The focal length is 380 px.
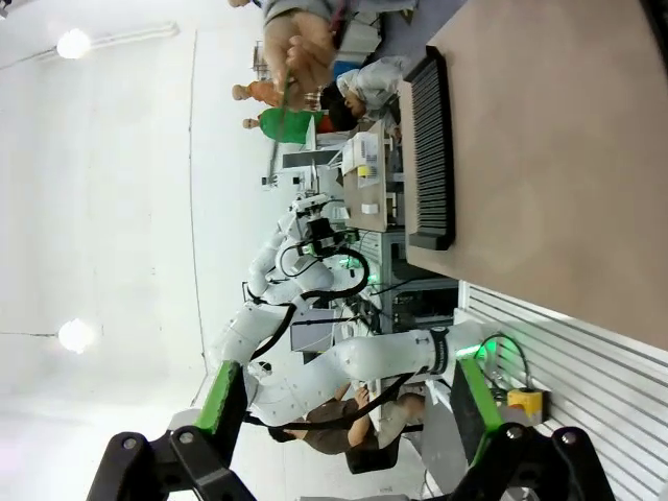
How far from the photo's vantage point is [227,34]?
5.027 m

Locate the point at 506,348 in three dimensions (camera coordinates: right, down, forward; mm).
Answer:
(423, 220, 853)

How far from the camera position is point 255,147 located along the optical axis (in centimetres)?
532.3

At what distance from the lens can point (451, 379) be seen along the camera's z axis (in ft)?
3.197

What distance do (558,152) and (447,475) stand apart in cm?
105.4

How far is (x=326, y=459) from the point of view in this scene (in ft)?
11.236

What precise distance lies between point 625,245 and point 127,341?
6071 mm

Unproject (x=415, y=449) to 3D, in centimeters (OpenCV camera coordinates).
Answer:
(75.9, 181.5, 323.2)

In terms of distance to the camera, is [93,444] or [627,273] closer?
[627,273]

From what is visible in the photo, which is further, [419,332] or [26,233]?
[26,233]

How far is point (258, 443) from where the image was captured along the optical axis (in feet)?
12.180

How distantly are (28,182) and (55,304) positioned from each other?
6.490 ft

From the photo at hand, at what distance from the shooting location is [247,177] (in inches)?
210.70

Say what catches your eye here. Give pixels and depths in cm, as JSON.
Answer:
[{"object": "corner lamp", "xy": [74, 43], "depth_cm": 262.3}, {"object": "side lamp", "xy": [76, 335], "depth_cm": 300.7}]

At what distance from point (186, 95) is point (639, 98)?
5856mm

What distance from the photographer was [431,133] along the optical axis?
2.748 ft

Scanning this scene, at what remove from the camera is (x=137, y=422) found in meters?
3.889

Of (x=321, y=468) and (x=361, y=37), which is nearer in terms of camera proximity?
(x=321, y=468)
